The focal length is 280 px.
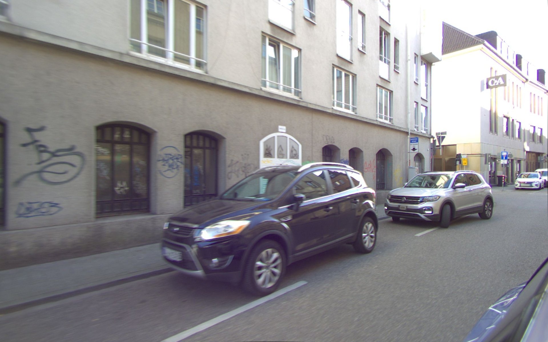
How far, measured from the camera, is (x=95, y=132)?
5414 millimetres

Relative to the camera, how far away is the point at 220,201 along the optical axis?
438cm

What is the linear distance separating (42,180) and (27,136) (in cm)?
70

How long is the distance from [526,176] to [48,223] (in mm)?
32574

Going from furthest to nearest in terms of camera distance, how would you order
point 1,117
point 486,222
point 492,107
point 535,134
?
1. point 535,134
2. point 492,107
3. point 486,222
4. point 1,117

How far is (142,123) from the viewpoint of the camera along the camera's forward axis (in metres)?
5.64

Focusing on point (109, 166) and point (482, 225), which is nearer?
point (109, 166)

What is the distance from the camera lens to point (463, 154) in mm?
25045

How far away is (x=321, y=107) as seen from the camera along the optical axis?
31.1ft

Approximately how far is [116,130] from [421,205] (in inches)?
307

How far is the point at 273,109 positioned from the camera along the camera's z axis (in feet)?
26.6

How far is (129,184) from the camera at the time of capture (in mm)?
5760

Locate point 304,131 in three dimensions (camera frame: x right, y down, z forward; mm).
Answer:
(1082, -1129, 9059)

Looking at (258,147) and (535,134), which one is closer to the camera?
(258,147)

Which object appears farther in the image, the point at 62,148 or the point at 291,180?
the point at 62,148

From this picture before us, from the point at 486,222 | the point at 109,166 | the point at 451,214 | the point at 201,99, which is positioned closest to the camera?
the point at 109,166

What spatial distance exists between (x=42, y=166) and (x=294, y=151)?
6.17 metres

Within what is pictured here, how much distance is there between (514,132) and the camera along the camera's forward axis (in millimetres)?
30632

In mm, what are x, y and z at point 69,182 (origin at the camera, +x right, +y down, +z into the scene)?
(-3414, 238, 4823)

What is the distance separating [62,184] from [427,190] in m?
8.56

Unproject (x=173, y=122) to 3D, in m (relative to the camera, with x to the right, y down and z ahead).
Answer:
(-2.07, -0.94, 6.09)

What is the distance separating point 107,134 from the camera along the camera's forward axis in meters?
5.52

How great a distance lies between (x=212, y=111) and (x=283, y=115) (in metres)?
2.43
